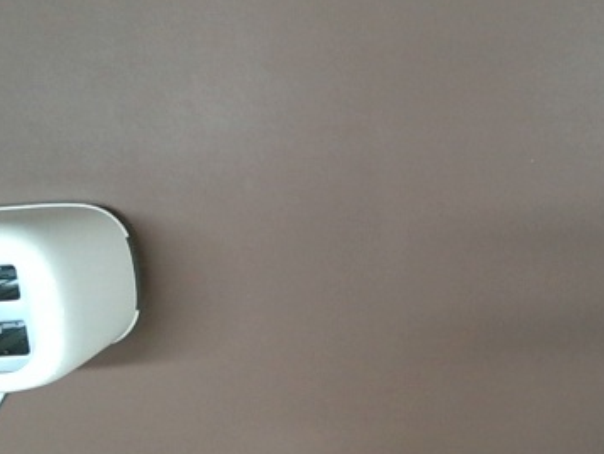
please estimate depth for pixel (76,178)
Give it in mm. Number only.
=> 639
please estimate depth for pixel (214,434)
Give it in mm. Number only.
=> 654
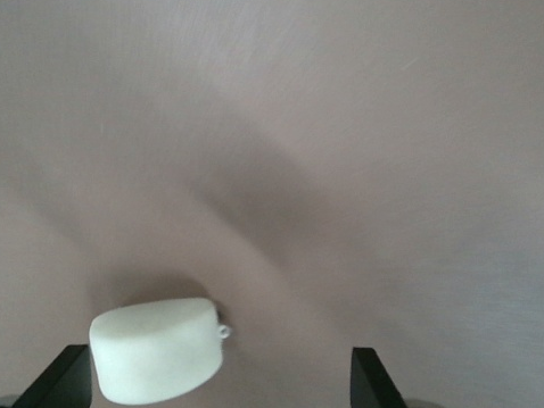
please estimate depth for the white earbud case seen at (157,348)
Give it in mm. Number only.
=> 191
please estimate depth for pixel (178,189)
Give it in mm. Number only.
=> 217
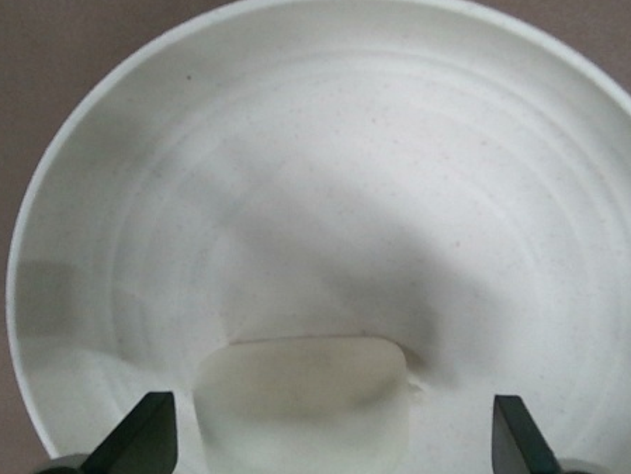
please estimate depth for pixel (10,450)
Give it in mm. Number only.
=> 215
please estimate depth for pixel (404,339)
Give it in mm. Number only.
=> 177
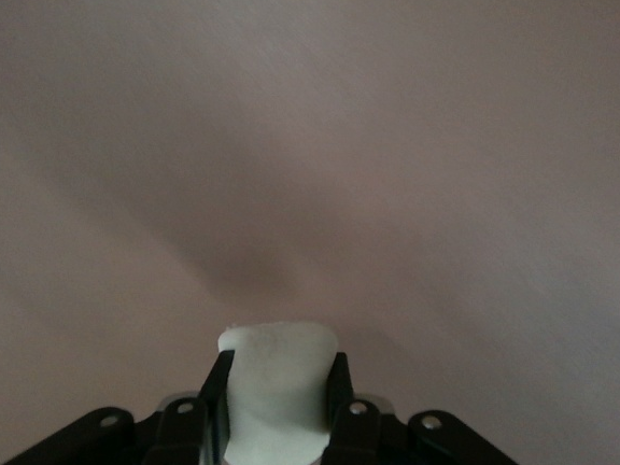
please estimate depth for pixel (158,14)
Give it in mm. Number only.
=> 215
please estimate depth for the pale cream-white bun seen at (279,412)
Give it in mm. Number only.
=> 133
